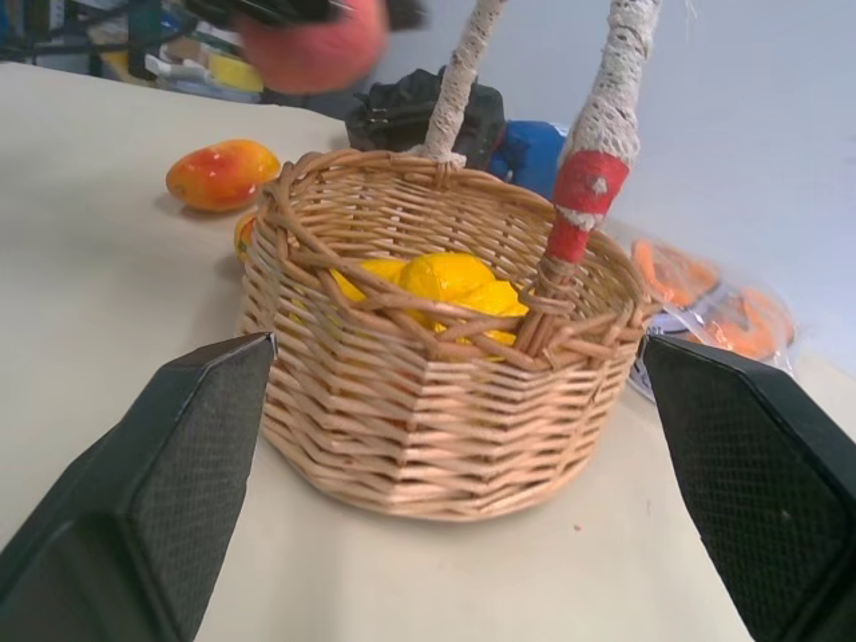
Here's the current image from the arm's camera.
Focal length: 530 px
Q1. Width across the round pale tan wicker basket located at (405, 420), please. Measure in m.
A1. roughly 0.170m

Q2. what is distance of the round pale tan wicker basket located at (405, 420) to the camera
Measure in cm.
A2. roughly 19.9cm

